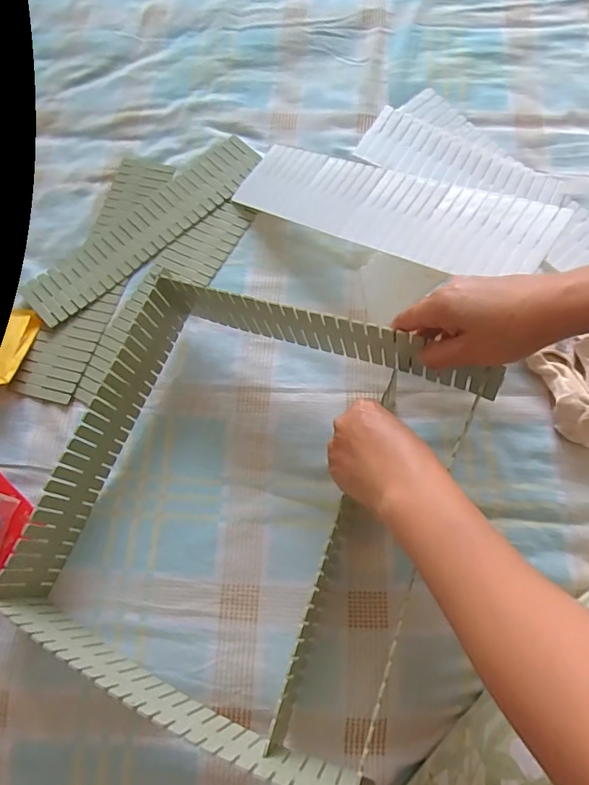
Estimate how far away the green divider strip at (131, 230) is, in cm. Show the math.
Edges: (36, 311), (253, 149)
Real span ≈ 31.4 cm
Span in the image = √((253 − 36)² + (311 − 149)²) = 271 px
Focal length ≈ 500 px
Depth = focal length × real span / span in the image = 500 × 31.4 / 271 = 57.9 cm
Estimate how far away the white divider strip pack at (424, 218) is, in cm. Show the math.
Edges: (241, 184), (548, 252)
Real span ≈ 31.6 cm
Span in the image = √((548 − 241)² + (252 − 184)²) = 314 px
Depth = focal length × real span / span in the image = 500 × 31.6 / 314 = 50.3 cm
